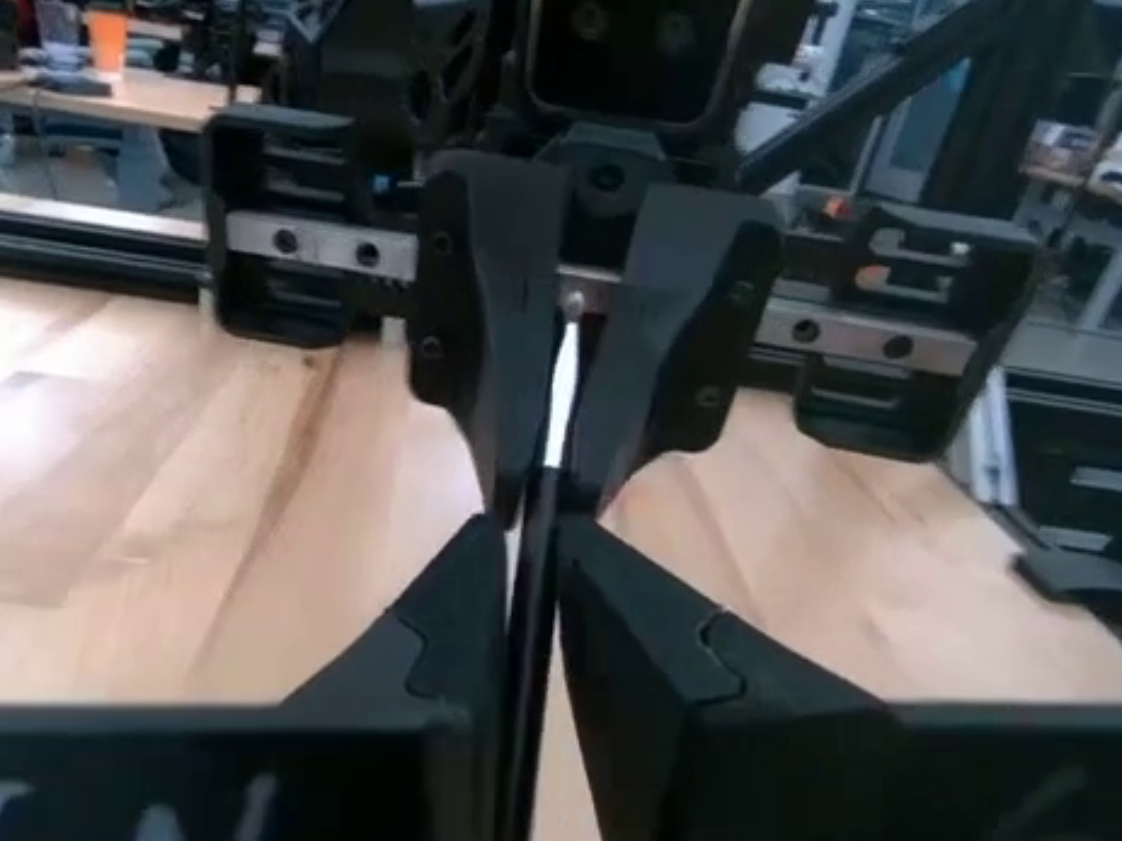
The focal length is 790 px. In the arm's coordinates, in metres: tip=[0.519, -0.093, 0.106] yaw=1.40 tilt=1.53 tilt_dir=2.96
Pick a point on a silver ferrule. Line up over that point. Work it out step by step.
Silver ferrule: pixel (563, 374)
Spot straight below the gripper: below the picture
Error right in the picture ≈ 0.005 m
Error up in the picture ≈ 0.036 m
Picture right, in the arm's axes = (cos(yaw), sin(yaw)) = (cos(1.40), sin(1.40)) = (0.170, 0.985)
Picture up, in the arm's axes = (-sin(yaw), cos(yaw)) = (-0.985, 0.170)
Move = error right × picture right + error up × picture up = 0.005 × (0.170, 0.985) + 0.036 × (-0.985, 0.170) = (-0.035, 0.011) m
Target = tip + move = (0.519, -0.093) + (-0.035, 0.011) = (0.484, -0.082) m
Distance to move = √((-0.035)² + 0.011²) = 0.037 m
Lined up already (within 0.02 m)? 0.037 ≥ 0.02, so no
